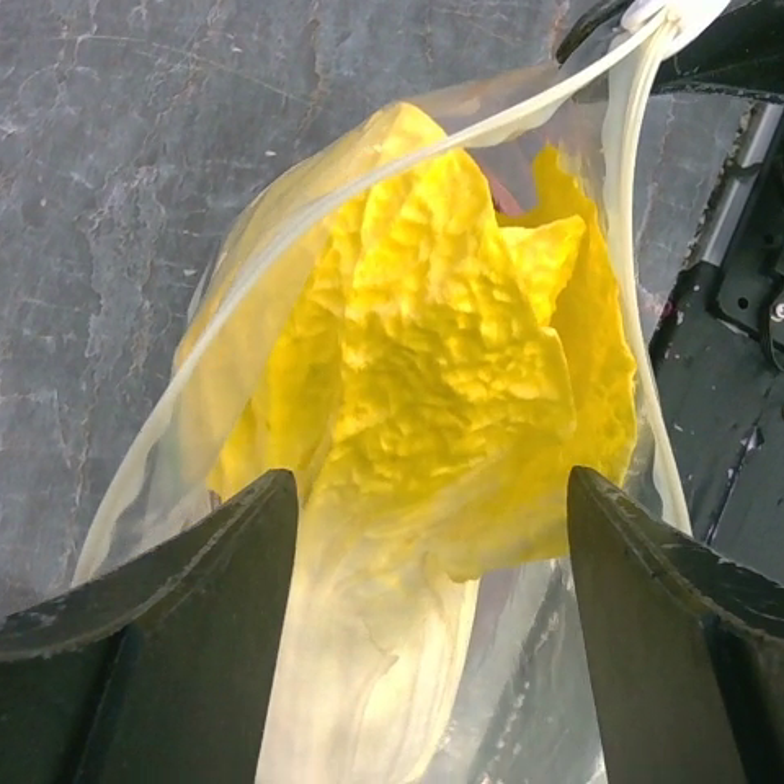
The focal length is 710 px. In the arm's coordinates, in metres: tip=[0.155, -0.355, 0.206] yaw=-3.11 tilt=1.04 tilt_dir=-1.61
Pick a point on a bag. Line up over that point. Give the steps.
Bag: at (410, 360)
Spot straight below the gripper: (430, 482)
Offset right in the image ~ -0.006 m
Offset up in the image ~ 0.021 m
Image right, in the arm's axes = (cos(yaw), sin(yaw)) = (cos(-3.11), sin(-3.11)) = (-1.000, -0.032)
Image up, in the arm's axes = (-sin(yaw), cos(yaw)) = (0.032, -1.000)
Move = offset right * image right + offset up * image up = -0.006 * (-1.000, -0.032) + 0.021 * (0.032, -1.000) = (0.007, -0.021) m
Target = tip + move = (0.155, -0.355) + (0.007, -0.021) = (0.162, -0.376) m
Length of the move = sqrt(0.007**2 + (-0.021)**2) = 0.022 m
Lined up before moving (within 0.02 m)? 0.022 >= 0.02, so no
